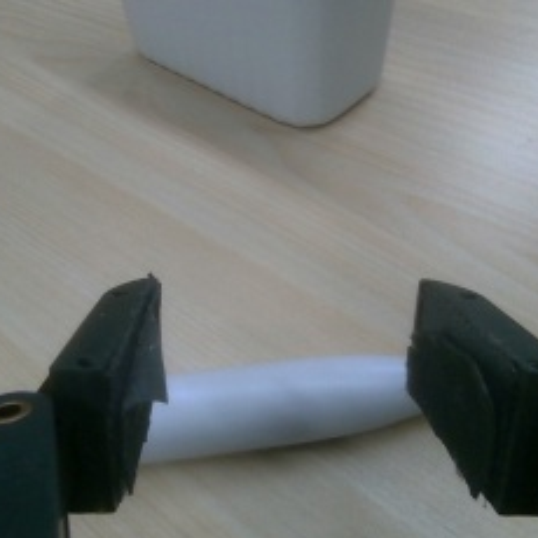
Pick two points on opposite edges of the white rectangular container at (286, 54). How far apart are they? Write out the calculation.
Actual span ~ 12.5 cm
Edges: (155, 63), (382, 63)
Span in the image = 382 - 155 = 227 px
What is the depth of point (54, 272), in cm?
20.6
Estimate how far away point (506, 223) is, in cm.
20.3
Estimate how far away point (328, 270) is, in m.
0.20
